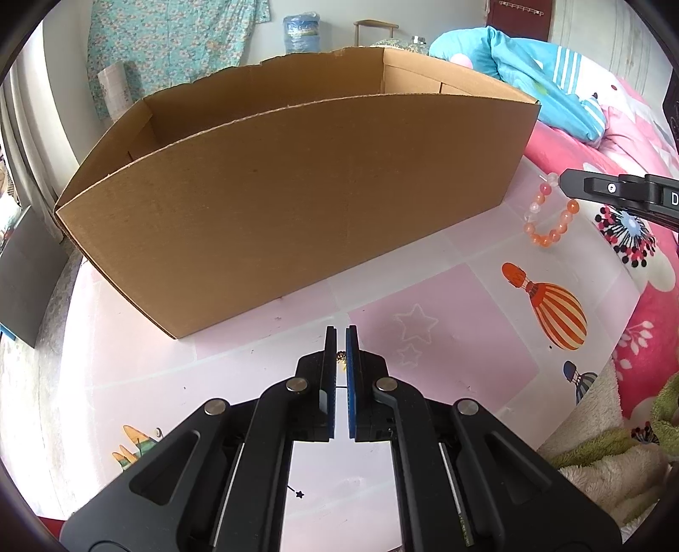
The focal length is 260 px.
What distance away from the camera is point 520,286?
0.165 meters

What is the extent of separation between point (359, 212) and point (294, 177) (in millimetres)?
46

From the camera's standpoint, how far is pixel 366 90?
274 mm

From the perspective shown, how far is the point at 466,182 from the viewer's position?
0.158 metres

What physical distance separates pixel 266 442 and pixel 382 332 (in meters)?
0.106

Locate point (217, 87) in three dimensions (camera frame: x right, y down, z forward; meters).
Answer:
(-0.128, -0.190, 0.197)

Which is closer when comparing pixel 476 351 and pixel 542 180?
pixel 476 351

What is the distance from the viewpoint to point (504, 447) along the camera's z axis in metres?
0.046

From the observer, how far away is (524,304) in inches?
6.13

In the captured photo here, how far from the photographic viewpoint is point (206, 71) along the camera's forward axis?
3.918ft

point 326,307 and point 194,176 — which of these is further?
point 326,307

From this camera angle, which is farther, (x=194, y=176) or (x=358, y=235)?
(x=358, y=235)

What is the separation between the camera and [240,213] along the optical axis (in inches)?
3.87

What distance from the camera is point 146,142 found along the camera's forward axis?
176mm

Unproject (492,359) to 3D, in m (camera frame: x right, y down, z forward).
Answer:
(0.093, 0.054, 0.135)

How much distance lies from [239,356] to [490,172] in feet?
0.700

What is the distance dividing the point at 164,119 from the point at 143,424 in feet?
0.900
